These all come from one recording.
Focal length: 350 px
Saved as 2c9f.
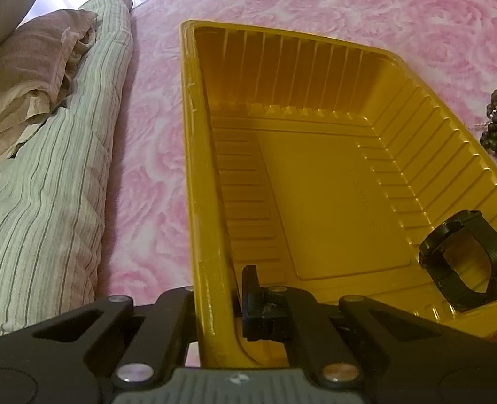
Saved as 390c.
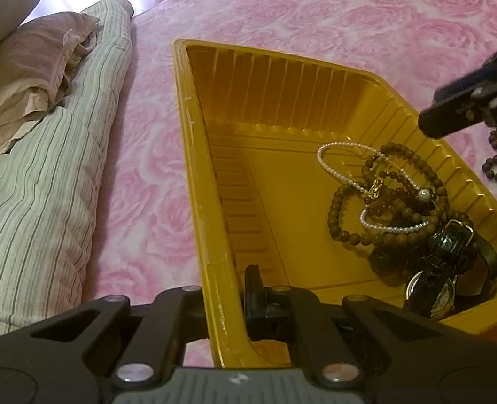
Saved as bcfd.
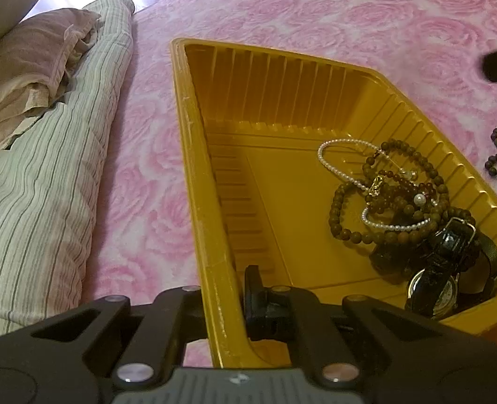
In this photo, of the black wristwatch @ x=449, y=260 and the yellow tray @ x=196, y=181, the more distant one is the black wristwatch.
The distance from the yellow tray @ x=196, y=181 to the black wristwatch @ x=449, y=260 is 0.155 metres.
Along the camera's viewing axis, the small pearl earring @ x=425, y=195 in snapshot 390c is 0.233 metres out.
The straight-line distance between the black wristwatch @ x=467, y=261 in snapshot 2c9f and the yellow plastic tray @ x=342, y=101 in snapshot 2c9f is 0.187 metres.
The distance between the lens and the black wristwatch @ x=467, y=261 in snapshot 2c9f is 0.195 metres.
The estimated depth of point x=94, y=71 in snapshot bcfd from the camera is 0.569 metres.
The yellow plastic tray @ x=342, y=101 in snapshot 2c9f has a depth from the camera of 0.314 metres.
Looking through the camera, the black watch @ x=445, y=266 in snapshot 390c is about 0.181 metres away.
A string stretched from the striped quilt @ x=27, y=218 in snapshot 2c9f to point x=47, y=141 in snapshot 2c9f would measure 0.148 metres.
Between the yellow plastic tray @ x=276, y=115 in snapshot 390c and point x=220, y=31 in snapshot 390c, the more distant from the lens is point x=220, y=31 in snapshot 390c.
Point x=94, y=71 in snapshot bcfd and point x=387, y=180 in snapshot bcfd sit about 0.549 metres from each other.
